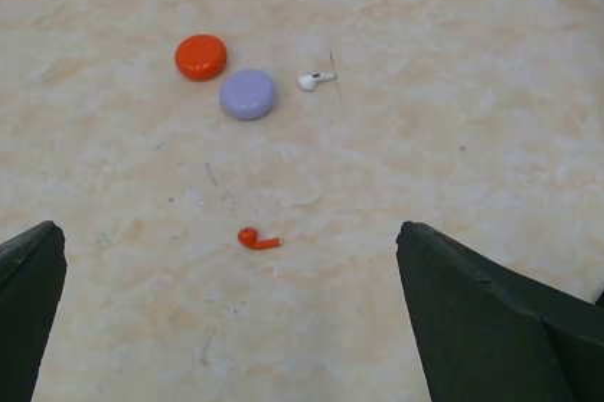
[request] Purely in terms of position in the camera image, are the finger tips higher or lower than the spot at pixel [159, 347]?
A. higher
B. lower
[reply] A
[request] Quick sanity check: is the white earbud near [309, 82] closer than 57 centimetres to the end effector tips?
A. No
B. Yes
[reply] B
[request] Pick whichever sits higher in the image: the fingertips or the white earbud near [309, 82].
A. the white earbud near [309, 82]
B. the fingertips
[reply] A
